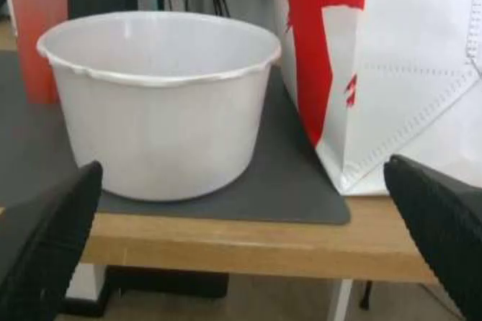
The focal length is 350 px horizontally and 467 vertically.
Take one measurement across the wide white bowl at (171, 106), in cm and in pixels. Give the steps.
True span: about 17.5 cm
Edges: (62, 106), (261, 106)
Span in pixels = 261 - 62 = 199 px
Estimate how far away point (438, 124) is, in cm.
30.6
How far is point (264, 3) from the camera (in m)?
3.39
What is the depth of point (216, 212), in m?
0.31
